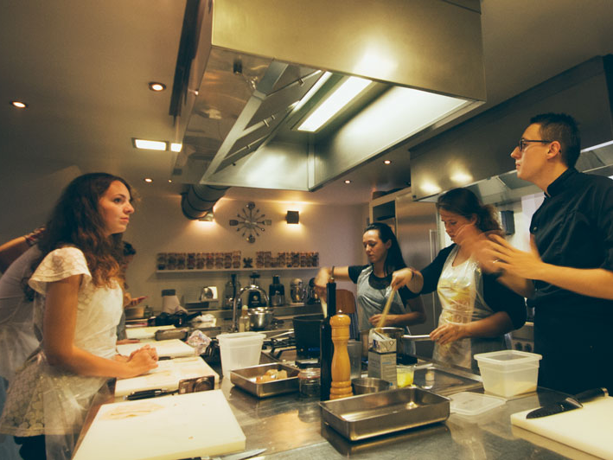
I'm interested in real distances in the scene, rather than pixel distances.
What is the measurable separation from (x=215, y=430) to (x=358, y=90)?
4.33 ft

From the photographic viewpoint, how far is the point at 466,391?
1164 millimetres

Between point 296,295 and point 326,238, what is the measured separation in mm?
1264

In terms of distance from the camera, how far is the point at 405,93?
59.7 inches

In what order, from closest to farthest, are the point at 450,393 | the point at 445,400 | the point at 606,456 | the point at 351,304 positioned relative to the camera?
the point at 606,456 < the point at 445,400 < the point at 450,393 < the point at 351,304

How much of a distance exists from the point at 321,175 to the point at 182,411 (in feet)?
5.37

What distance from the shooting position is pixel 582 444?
736 millimetres

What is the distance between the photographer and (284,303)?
20.0 ft

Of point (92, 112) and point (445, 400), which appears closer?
point (445, 400)

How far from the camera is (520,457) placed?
2.38 ft

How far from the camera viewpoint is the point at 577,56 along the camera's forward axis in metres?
2.06

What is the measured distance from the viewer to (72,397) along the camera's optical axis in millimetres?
1266

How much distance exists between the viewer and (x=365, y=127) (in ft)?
5.92

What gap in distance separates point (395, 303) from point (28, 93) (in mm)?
2814

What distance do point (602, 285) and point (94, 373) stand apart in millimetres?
1724

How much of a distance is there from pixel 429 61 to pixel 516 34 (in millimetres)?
1028

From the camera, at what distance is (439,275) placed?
6.95 ft

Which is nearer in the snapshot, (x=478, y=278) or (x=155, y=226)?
(x=478, y=278)

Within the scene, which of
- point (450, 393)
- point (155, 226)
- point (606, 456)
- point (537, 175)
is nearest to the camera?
point (606, 456)

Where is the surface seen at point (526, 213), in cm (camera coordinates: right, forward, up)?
(210, 338, 16)

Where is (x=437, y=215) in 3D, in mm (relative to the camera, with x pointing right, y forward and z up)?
(1410, 3814, 152)

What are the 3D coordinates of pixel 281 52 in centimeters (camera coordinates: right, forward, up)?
(-7, 100, 49)

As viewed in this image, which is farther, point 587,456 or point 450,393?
point 450,393
